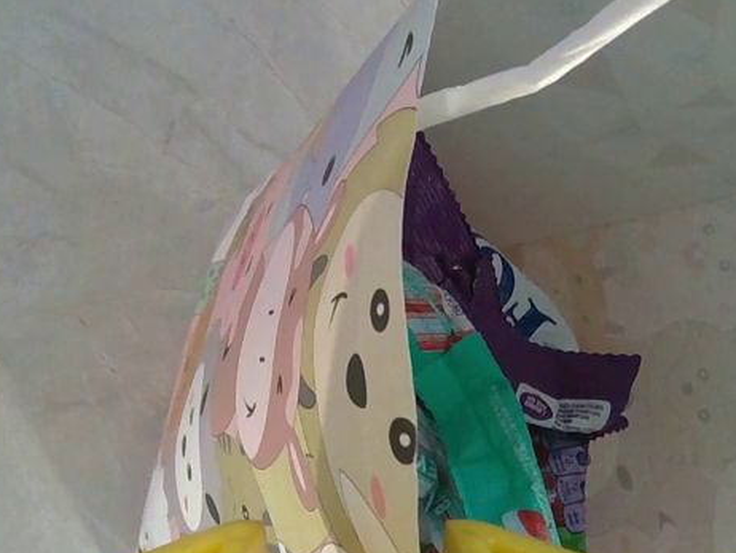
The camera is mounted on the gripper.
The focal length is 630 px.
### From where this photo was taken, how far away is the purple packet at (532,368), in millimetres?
195 millimetres

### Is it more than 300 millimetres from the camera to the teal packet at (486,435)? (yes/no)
no

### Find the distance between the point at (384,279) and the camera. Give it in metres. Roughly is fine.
0.08 metres

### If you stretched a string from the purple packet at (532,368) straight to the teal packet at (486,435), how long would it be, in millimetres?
49 millimetres

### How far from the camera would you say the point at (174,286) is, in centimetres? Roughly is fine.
32 centimetres

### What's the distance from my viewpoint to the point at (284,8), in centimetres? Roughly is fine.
38 centimetres

